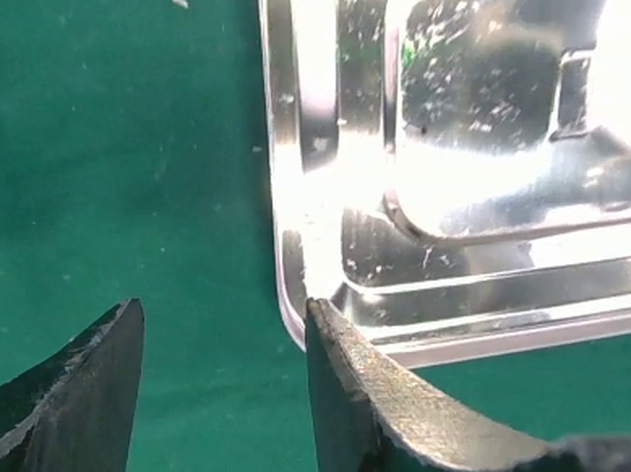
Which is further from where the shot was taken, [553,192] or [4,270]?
[553,192]

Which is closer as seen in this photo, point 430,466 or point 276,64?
point 430,466

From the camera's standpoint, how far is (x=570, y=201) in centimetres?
20.9

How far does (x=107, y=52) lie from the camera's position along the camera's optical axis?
159 millimetres

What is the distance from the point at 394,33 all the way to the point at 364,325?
94 mm

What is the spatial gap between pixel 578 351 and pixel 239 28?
168mm

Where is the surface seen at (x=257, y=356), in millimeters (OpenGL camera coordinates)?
(-20, -39, -210)

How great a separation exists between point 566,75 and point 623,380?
12.5cm

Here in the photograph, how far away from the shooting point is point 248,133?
0.177 metres

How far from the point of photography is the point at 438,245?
20.6 cm

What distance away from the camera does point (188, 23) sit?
16.0cm

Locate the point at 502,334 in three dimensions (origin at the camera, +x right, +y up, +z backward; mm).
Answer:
(64, -34, -226)

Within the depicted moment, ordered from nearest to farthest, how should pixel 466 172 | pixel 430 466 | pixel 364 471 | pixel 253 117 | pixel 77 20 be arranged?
pixel 430 466
pixel 364 471
pixel 77 20
pixel 253 117
pixel 466 172

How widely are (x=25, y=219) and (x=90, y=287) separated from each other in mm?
28

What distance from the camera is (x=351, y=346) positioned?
11.2 cm

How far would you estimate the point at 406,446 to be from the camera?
68 millimetres

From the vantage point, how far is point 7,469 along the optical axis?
2.43 inches

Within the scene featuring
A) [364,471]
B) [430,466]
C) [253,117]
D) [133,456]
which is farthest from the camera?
[133,456]

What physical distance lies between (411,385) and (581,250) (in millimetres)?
145

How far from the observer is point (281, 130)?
178 mm

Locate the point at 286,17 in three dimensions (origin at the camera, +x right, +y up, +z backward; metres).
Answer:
(-0.008, 0.058, -0.165)

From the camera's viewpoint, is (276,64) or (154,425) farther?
(154,425)

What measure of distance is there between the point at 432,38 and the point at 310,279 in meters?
0.081
